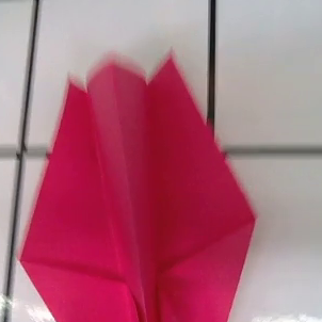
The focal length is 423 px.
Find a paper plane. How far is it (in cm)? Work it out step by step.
Position in the image: (132, 274)
Edges: (30, 224), (238, 283)
Apparent size = sqrt((238 - 30)^2 + (283 - 224)^2) = 216 px
Real size ≈ 9.8 cm
Distance from the camera = focal length * real size / apparent size = 423 * 9.8 / 216 = 19.2 cm
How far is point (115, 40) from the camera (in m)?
0.230
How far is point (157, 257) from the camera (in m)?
0.187
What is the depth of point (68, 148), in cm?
21.2
